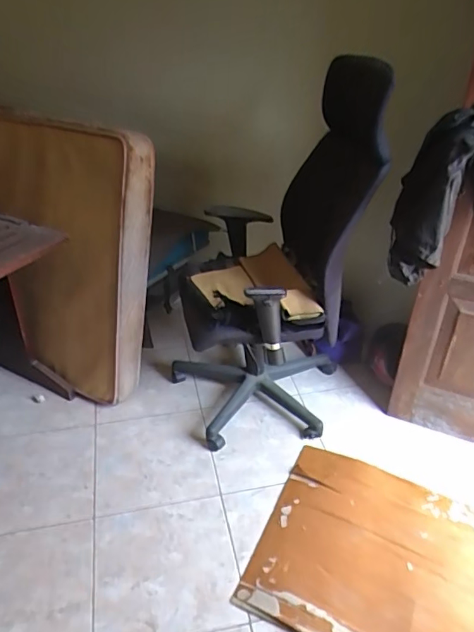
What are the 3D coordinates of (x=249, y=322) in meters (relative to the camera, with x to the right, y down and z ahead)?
(0.038, 0.021, 1.568)

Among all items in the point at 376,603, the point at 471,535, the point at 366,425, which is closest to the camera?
the point at 376,603

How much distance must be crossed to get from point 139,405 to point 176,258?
0.736 meters

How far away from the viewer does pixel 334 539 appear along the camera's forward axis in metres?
1.516

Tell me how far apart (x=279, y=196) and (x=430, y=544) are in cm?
165.6

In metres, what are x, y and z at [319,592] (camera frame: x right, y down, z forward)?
(0.226, 0.759, 1.383)

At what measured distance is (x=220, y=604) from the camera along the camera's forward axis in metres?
1.390

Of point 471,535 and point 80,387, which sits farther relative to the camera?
point 80,387

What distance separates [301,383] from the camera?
2095mm

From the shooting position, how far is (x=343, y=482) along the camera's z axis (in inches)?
66.63

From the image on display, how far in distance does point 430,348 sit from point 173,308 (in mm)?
1224

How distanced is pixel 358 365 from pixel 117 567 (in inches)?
48.37

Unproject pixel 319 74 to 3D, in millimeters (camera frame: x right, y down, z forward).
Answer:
(286, -840, 1751)

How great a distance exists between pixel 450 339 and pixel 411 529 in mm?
628

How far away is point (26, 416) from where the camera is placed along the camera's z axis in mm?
1923

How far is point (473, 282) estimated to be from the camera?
158.7 cm

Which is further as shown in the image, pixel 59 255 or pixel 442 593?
pixel 59 255

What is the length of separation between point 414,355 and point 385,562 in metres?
0.706

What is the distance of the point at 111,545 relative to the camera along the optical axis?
1.505m

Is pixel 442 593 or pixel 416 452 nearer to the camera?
pixel 442 593

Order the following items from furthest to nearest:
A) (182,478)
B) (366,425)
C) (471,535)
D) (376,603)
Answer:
(366,425), (182,478), (471,535), (376,603)

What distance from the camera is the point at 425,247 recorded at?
1.329 m

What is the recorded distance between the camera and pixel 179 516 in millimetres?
1596
